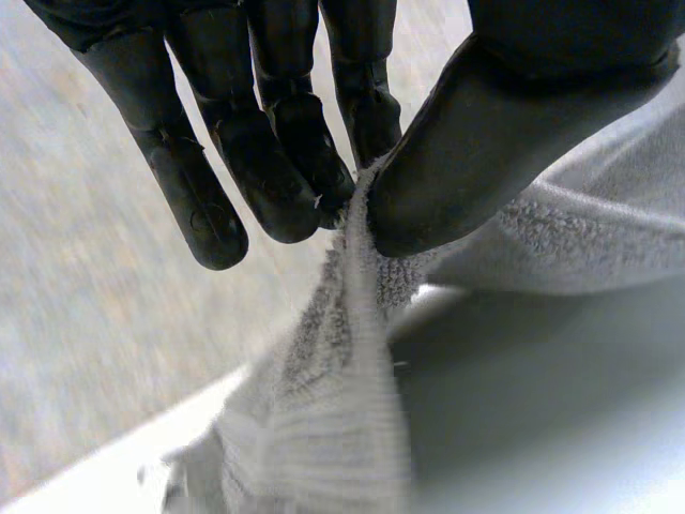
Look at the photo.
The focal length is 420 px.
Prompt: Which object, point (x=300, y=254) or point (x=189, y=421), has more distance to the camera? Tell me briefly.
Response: For point (x=300, y=254) versus point (x=189, y=421), the deeper object is point (x=300, y=254).

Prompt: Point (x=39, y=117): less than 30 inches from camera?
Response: Yep.

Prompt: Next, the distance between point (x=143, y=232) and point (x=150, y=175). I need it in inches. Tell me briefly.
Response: Straight-line distance, point (x=143, y=232) to point (x=150, y=175): 2.9 inches.

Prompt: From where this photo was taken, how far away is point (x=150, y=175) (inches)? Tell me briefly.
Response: The estimated depth of point (x=150, y=175) from the camera is 20.5 inches.

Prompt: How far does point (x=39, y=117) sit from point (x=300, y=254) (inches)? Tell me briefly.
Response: The distance of point (x=300, y=254) from point (x=39, y=117) is about 13.7 inches.

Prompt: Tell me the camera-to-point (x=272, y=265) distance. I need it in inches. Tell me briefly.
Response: The distance from the camera to point (x=272, y=265) is 23.2 inches.

